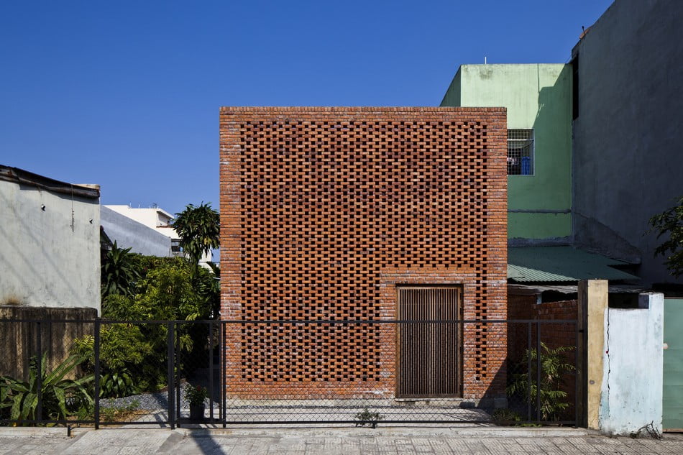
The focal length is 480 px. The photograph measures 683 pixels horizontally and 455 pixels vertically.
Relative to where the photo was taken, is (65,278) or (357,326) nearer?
(357,326)

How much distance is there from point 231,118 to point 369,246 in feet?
13.4

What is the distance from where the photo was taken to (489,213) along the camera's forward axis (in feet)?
34.1

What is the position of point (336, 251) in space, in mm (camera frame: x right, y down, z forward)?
(-116, 512, 10305)

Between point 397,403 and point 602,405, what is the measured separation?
389 cm

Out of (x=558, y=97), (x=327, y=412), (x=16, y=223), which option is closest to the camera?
(x=327, y=412)

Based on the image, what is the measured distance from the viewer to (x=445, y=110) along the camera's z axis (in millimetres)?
10531

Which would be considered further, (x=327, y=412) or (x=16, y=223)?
(x=16, y=223)

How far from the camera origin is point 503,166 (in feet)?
34.2

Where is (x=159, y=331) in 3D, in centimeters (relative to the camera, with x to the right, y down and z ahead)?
(-462, 262, 1210)

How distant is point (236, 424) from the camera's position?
8.43m

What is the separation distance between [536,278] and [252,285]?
347 inches

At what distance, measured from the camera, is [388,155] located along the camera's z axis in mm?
10398

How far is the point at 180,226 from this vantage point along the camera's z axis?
26.2m

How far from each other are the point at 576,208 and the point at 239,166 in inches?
609

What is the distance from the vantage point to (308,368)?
1015 centimetres

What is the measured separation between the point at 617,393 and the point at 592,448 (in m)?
1.09

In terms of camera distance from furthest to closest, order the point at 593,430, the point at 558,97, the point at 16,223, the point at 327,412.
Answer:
the point at 558,97
the point at 16,223
the point at 327,412
the point at 593,430

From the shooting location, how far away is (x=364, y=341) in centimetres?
1020

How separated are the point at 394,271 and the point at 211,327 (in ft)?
13.5

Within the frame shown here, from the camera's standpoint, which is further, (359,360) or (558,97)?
(558,97)

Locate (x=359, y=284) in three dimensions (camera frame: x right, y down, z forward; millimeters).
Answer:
(396, 1225, 10305)

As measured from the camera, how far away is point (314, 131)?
1043cm
